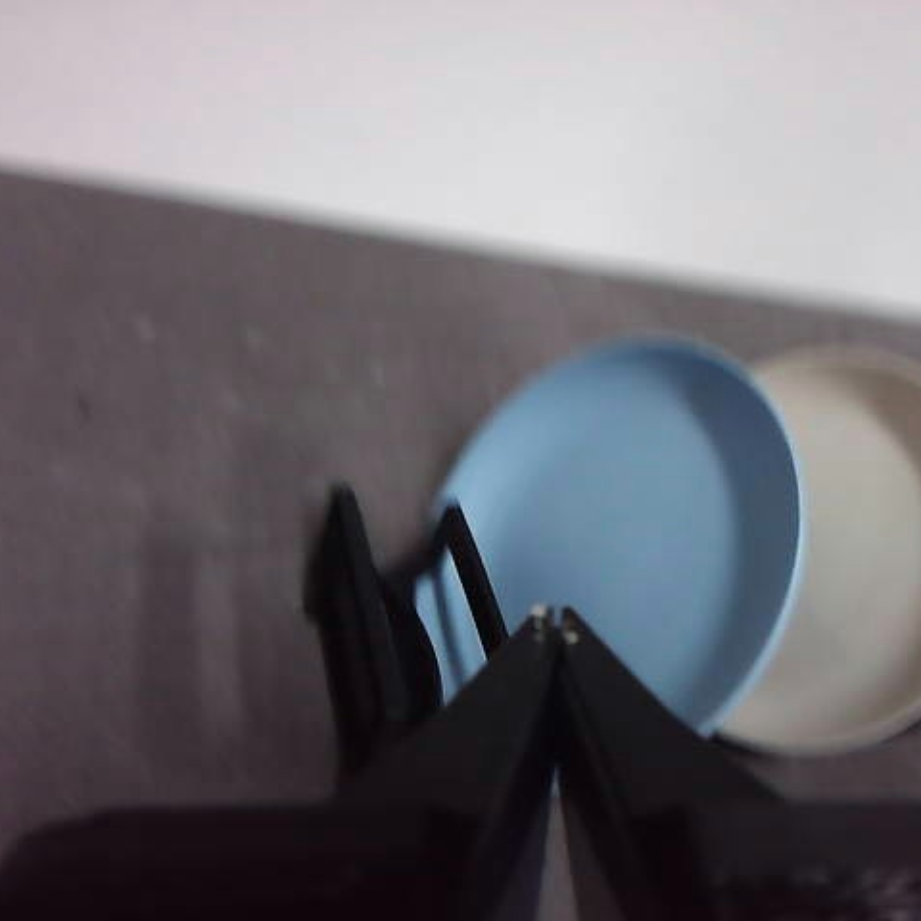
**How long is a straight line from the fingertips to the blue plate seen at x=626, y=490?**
280 millimeters

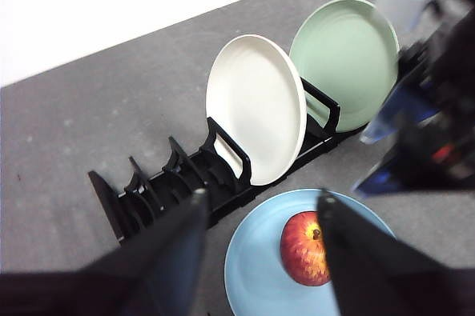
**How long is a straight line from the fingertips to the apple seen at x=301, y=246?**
270 millimeters

